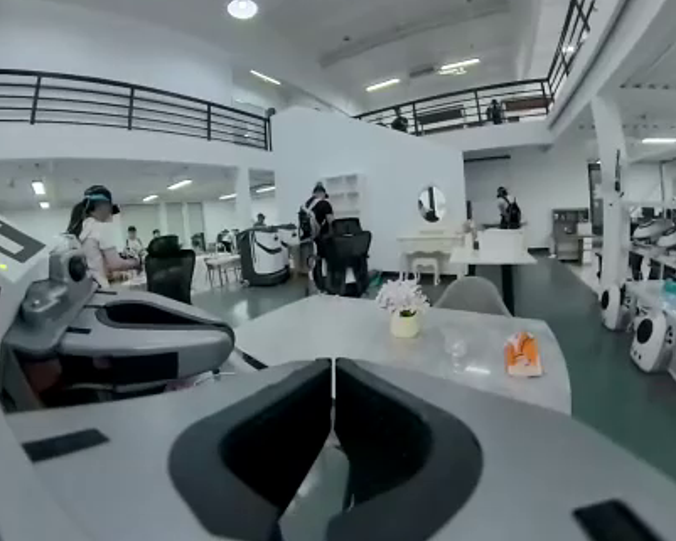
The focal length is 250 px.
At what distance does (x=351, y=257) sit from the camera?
8.262 ft

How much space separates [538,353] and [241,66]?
6.903 metres

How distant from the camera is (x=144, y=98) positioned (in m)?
2.998

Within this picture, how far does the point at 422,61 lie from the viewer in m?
5.955

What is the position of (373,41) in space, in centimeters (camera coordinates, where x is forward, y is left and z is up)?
(509.3, -96.9, 597.4)

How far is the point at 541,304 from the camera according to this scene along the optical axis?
269.2 cm

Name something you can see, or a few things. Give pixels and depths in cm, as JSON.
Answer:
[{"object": "small flower vase", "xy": [407, 321], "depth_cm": 87.0}, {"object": "pale table", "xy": [339, 332], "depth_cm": 98.8}, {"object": "grey chair", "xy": [472, 294], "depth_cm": 130.1}]

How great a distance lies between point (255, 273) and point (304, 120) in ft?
10.286

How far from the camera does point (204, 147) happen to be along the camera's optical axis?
12.831ft

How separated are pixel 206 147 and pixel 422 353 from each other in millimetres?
4782

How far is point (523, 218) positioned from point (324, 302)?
5840 mm

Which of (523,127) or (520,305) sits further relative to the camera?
(523,127)

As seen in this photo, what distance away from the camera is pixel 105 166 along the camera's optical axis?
294.9 cm

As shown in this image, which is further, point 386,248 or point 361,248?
point 386,248

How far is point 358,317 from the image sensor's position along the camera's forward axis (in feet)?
3.662

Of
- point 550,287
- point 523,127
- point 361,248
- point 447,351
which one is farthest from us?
point 523,127

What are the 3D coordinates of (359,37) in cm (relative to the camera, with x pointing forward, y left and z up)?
(499.3, -59.9, 597.7)

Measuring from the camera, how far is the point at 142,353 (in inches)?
4.70
